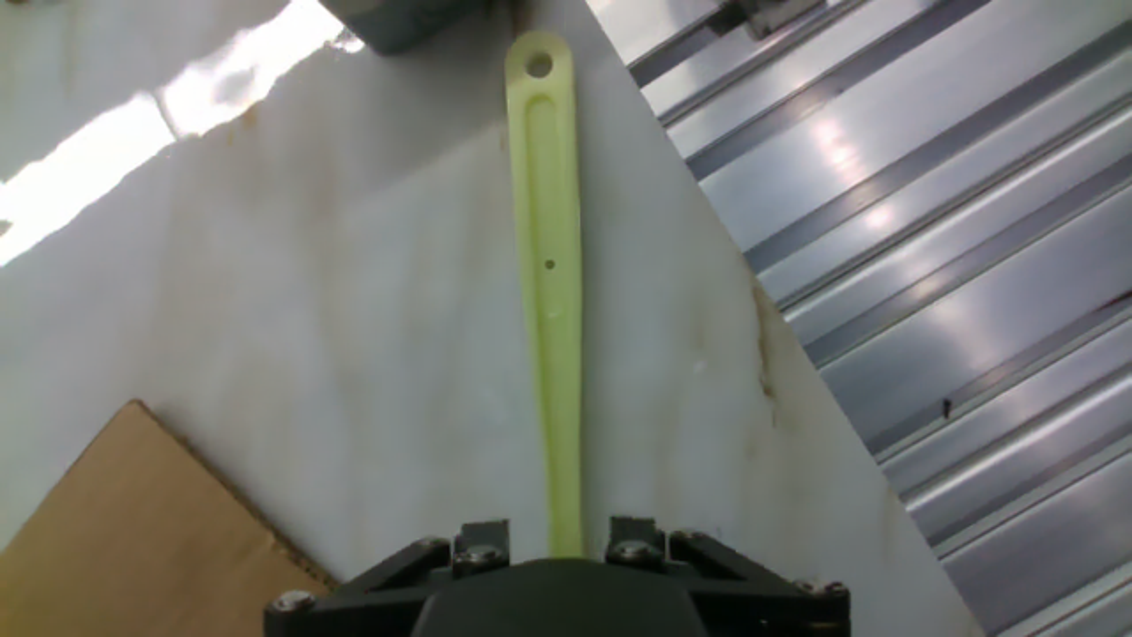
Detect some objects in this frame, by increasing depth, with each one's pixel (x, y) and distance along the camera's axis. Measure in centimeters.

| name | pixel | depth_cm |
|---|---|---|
| yellow-green plastic handle | [540, 87] | 28.3 |
| brown cardboard piece | [138, 537] | 29.6 |

